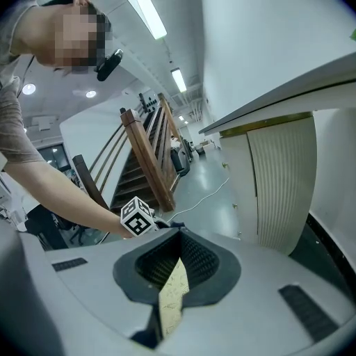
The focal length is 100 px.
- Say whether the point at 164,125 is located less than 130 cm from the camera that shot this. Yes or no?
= No
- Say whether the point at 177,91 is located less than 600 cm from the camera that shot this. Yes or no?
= Yes
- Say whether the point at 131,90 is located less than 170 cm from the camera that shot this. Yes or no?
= No
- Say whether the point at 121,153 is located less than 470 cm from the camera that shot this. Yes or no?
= Yes
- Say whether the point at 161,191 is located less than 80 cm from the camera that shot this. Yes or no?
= No
